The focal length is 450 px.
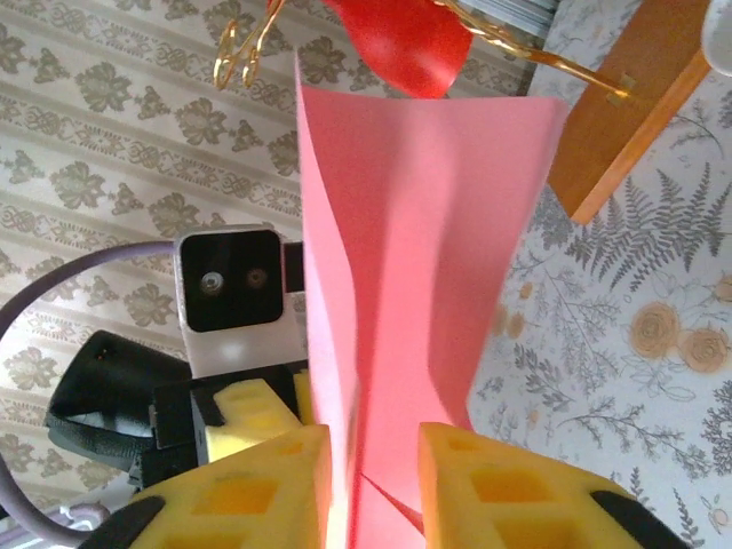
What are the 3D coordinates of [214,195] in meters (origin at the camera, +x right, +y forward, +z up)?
(-0.229, 0.659, 0.117)

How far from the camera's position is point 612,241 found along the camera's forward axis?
0.373 metres

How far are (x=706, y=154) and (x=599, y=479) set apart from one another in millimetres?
334

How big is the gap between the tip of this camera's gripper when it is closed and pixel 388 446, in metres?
0.011

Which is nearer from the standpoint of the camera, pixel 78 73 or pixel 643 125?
pixel 643 125

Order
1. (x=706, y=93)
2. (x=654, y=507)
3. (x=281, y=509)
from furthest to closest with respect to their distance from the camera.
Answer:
(x=706, y=93) → (x=654, y=507) → (x=281, y=509)

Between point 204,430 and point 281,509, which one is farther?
point 204,430

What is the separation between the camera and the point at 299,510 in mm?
62

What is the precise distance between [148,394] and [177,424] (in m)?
0.072

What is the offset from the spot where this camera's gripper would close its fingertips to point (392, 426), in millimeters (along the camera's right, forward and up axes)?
(4, 10, 1)

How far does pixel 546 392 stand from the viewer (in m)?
0.397

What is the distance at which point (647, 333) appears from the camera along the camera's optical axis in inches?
12.25

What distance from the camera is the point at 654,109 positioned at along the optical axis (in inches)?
13.63

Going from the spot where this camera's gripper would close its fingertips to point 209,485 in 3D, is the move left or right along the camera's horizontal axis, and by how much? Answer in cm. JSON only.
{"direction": "left", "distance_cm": 2.6}

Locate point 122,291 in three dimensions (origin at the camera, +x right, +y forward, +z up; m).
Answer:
(-0.364, 0.655, -0.025)

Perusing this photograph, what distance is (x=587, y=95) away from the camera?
0.444 metres

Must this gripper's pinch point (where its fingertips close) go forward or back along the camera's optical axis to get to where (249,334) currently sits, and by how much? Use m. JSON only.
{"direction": "forward", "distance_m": 0.095}

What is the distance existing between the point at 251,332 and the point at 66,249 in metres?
0.599

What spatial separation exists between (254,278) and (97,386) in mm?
108

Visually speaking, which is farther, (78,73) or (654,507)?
(78,73)

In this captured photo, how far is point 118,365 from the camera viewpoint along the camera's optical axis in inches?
9.04

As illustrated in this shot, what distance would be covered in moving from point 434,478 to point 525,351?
401 mm

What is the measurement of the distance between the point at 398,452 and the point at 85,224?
68.9 centimetres

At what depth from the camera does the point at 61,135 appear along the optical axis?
2.025 feet

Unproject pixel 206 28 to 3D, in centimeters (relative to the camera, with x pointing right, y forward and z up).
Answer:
(-23.0, 62.5, 34.8)

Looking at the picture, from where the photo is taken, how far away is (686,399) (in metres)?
0.269

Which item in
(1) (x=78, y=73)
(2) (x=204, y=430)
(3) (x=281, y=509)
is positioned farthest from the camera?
(1) (x=78, y=73)
